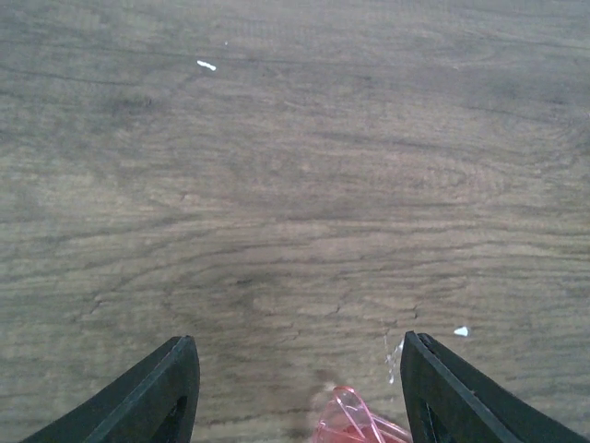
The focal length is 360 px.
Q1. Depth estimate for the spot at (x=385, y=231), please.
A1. 22.4 cm

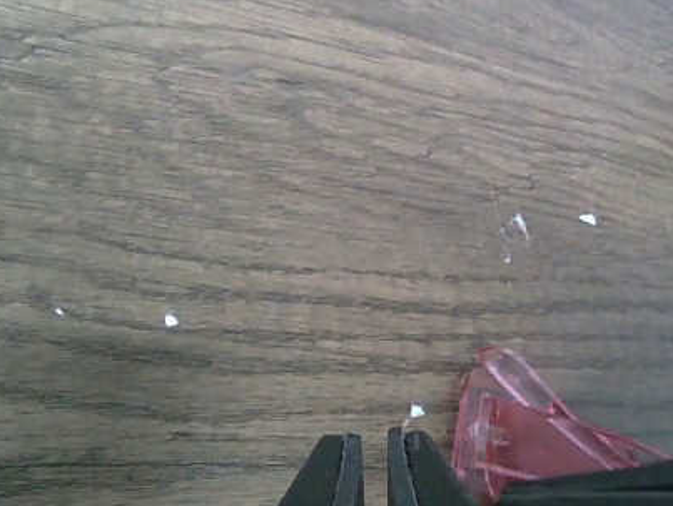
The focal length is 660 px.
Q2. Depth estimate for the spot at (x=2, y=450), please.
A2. 13.3 cm

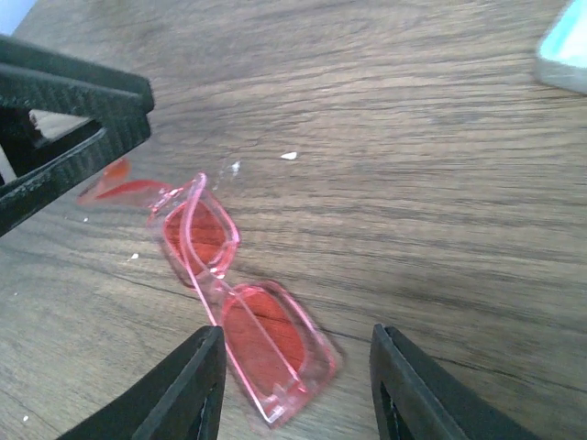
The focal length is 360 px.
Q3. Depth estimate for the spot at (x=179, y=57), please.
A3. 31.2 cm

